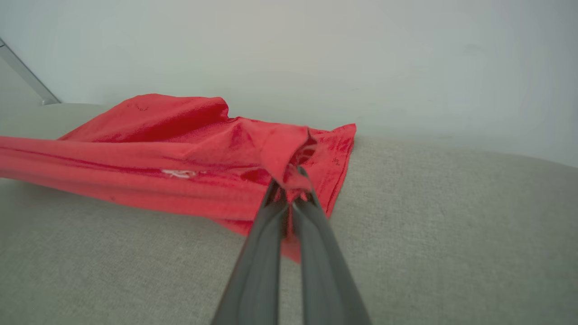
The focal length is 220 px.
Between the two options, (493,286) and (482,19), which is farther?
(482,19)

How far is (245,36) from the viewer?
39.9cm

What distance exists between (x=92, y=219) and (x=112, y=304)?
107mm

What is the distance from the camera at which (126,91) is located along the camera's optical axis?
0.564 metres

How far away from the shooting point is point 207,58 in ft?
1.467

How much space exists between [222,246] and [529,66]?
51.6cm

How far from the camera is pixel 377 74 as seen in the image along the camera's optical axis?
39.7cm

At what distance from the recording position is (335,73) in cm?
41.2

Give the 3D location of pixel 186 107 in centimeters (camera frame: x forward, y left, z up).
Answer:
(36.0, 16.6, 8.6)

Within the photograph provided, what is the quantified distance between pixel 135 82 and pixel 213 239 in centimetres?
52.0

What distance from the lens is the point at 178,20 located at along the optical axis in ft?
1.323

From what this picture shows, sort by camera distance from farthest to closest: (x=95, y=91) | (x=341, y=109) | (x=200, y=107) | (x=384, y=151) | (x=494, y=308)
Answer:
(x=95, y=91)
(x=341, y=109)
(x=200, y=107)
(x=384, y=151)
(x=494, y=308)

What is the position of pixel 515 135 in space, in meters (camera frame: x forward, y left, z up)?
(0.410, -0.442, 0.048)

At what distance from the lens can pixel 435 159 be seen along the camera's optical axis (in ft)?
0.940

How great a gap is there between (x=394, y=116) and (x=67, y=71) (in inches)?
32.91

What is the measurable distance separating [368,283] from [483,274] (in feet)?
0.339

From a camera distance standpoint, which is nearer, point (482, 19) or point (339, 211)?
point (339, 211)

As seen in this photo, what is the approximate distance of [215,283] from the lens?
0.616ft

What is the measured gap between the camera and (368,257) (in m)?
0.197

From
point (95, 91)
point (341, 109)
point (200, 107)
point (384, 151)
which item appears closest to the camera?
point (384, 151)

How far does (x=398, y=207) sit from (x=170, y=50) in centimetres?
50.7

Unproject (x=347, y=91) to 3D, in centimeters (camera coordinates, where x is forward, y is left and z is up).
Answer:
(43.2, -11.7, 13.5)

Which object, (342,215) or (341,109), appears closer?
(342,215)
